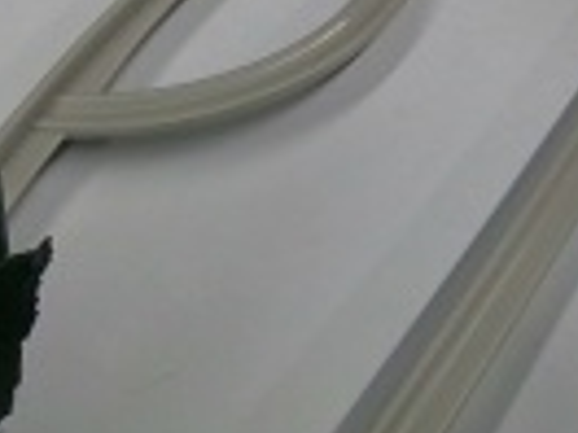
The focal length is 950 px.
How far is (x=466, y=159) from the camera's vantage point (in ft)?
0.660

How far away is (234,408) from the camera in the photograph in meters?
0.172

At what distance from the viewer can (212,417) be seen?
17.1 centimetres

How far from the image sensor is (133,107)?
0.671ft

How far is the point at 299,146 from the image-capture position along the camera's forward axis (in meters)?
0.202

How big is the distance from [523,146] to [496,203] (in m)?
0.017

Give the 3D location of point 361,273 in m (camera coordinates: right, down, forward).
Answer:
(0.015, 0.011, 0.186)

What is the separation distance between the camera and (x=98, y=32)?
0.213m

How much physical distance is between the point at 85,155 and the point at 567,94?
10.7 centimetres

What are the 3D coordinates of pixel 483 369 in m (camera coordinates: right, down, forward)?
(0.036, 0.028, 0.176)

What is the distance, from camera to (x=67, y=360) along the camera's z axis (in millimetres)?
177

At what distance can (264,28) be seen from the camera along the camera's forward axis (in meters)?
0.221

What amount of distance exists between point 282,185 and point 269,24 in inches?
1.80

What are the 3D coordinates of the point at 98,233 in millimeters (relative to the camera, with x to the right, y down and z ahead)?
(-36, 3, 191)

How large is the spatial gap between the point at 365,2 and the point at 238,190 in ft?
0.194

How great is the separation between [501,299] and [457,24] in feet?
0.241

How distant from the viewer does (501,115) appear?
0.680 ft

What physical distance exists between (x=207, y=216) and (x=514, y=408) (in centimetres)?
7.0
